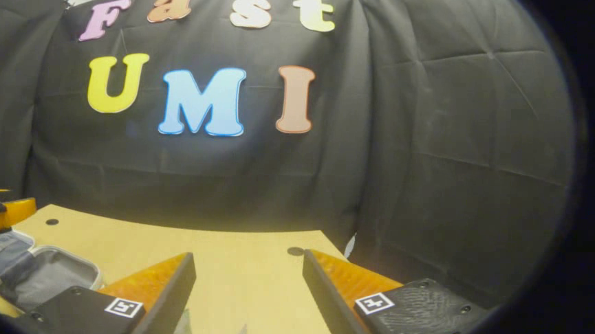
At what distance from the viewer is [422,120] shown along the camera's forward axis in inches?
26.89

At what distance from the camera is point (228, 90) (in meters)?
0.77

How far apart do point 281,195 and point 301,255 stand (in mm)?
311

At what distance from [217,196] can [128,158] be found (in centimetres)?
41.4

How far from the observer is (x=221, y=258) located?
542 millimetres

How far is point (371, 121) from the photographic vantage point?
0.90 m

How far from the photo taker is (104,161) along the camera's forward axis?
66.3cm

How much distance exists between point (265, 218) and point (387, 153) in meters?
0.57

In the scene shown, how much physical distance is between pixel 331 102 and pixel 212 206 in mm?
683

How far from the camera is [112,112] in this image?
65.0 cm

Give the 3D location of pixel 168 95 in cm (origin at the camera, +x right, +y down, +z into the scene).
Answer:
(-49.7, -31.9, 71.2)

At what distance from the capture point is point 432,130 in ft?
2.14

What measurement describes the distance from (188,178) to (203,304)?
1.837 ft

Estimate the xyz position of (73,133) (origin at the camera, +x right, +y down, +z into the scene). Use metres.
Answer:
(-0.999, -0.158, 0.592)

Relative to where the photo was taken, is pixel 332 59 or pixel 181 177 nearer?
pixel 181 177

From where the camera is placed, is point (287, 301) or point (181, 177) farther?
point (181, 177)

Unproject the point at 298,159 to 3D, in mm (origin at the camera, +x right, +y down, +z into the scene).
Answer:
(4, -35, 868)

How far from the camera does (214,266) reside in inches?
19.63

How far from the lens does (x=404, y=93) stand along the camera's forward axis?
0.74m

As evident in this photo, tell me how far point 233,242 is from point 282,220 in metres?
0.28
